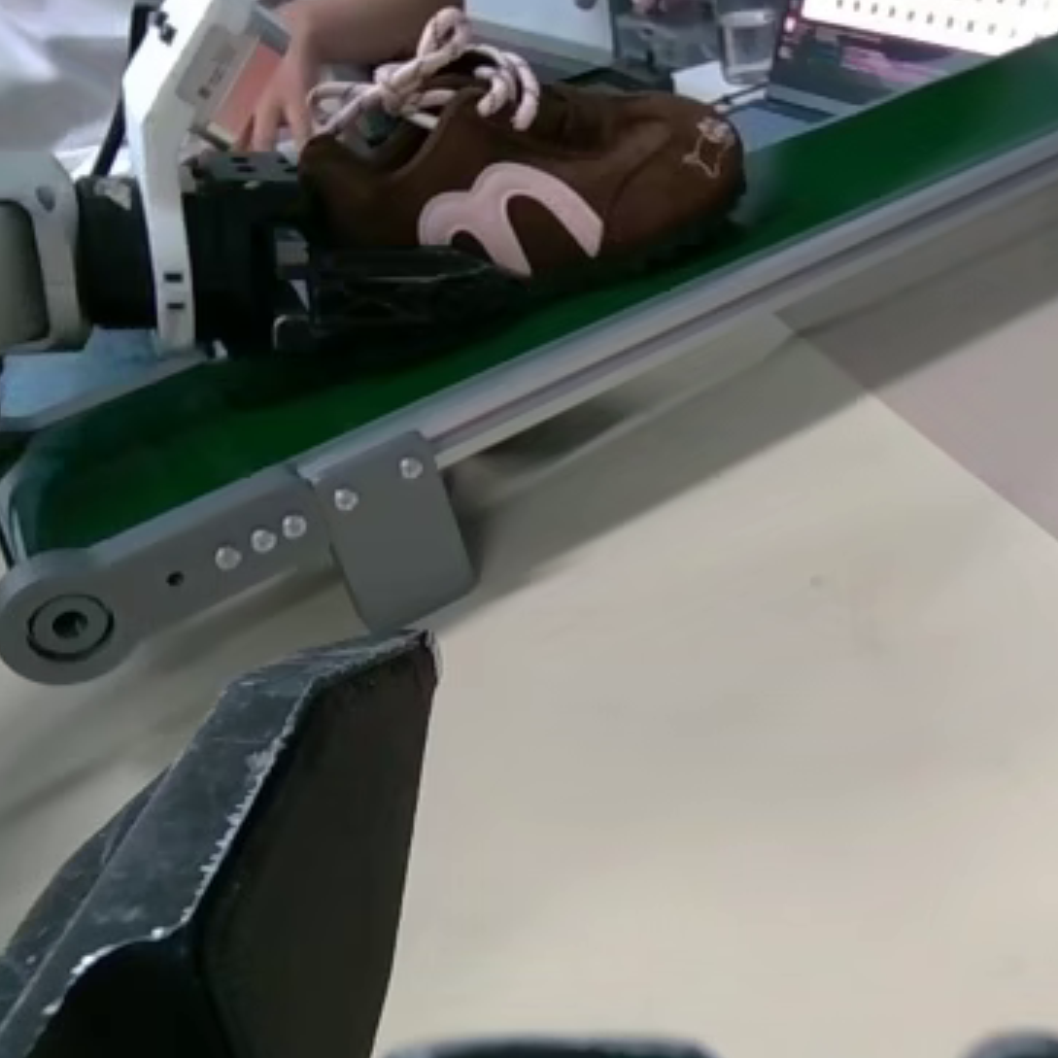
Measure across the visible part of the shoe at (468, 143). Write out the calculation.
Actual span ≈ 15.1 cm
Edges: (317, 116), (742, 194)
Apparent span = √((742 − 317)² + (194 − 116)²) = 432 px
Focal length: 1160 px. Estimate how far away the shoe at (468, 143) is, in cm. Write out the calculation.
Depth = focal length × actual span ÷ apparent span = 1160 × 15.1 ÷ 432 = 40.5 cm
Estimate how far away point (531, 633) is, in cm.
40.3
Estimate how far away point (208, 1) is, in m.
0.334
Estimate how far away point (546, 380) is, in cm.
38.0
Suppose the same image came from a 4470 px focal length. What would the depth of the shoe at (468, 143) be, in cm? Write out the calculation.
Depth = focal length × actual span ÷ apparent span = 4470 × 15.1 ÷ 432 = 156.2 cm
